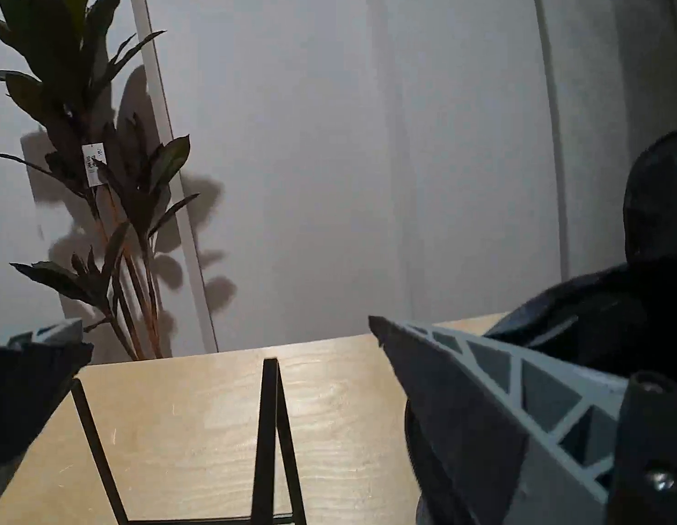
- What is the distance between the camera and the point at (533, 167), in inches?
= 61.0
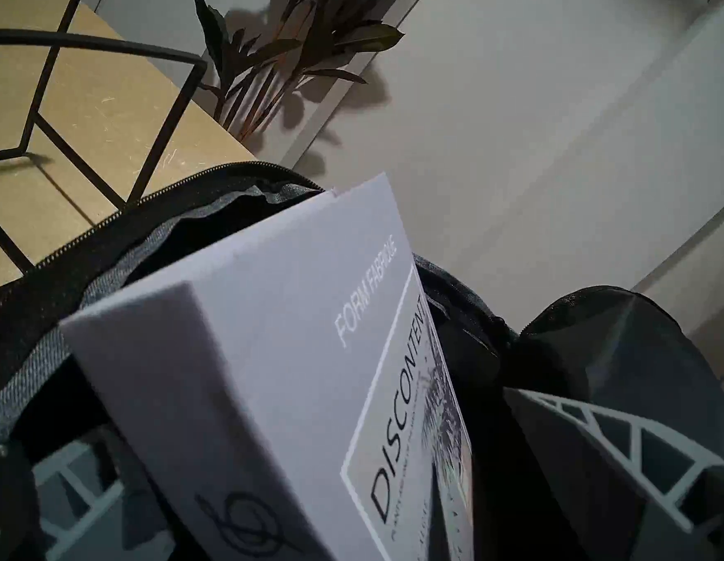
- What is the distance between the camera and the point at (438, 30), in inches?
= 54.7
